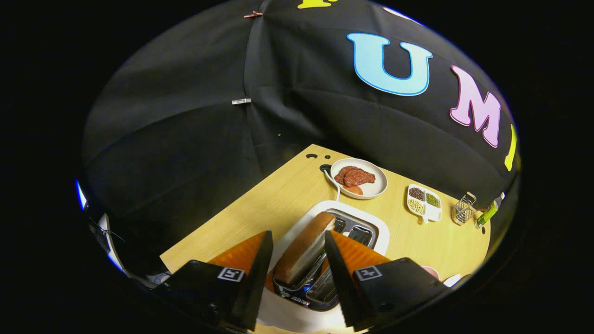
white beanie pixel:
not in the image
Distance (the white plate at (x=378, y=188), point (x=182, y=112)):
776 mm
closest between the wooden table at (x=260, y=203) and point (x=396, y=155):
the wooden table at (x=260, y=203)
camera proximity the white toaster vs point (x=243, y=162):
the white toaster
